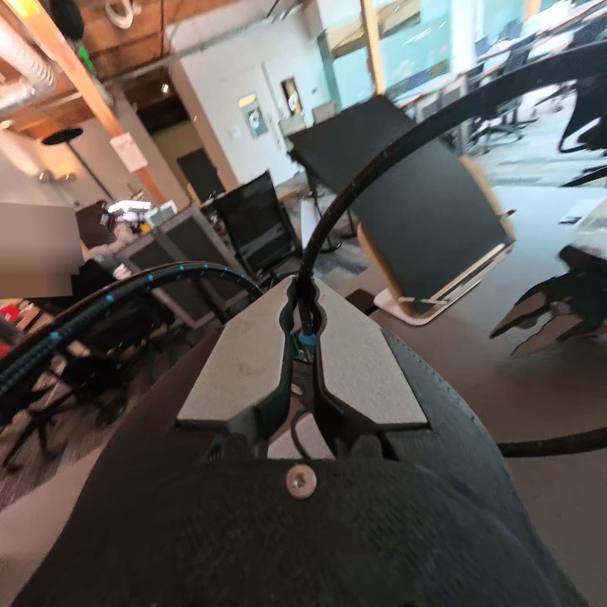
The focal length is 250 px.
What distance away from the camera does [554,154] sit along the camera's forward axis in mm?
2568

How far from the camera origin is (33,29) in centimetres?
258.6

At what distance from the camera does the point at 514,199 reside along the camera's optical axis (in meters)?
0.840

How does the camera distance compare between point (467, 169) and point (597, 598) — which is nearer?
point (597, 598)

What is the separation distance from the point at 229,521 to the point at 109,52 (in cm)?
701.9

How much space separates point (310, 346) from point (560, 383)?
15.61 inches

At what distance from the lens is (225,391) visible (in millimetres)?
72

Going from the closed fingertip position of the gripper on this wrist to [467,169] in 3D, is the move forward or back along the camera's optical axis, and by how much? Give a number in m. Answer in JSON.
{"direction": "forward", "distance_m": 0.388}

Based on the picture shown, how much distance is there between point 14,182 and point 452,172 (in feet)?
23.656

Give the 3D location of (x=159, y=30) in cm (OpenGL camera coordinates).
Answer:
(-252.9, 479.9, -447.2)

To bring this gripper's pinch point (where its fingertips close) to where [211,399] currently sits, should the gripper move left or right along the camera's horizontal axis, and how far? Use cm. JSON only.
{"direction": "left", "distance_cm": 2.5}

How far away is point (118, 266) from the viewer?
1.841 metres

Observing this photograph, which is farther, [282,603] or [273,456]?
[273,456]

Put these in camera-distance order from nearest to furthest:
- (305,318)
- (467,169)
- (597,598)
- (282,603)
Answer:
1. (282,603)
2. (305,318)
3. (597,598)
4. (467,169)

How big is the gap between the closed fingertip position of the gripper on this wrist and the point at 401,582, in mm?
128

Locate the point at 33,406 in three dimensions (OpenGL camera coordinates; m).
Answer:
(-2.486, -0.951, -2.346)

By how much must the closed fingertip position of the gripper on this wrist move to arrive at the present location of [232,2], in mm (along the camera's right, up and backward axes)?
(-1305, 5498, -4510)

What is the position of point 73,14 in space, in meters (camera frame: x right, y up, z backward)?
(-2.637, 3.310, -2.915)

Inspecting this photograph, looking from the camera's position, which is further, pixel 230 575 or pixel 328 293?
pixel 328 293

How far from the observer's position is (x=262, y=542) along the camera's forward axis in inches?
1.67

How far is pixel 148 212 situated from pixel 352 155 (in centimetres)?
157.4

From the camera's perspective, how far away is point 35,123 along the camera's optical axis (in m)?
4.932

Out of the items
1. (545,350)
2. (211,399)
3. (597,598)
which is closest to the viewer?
(211,399)

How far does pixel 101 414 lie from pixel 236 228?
5.864 ft

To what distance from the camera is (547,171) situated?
235.8 centimetres

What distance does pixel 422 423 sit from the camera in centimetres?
6.4

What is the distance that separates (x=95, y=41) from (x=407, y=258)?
6.453 metres
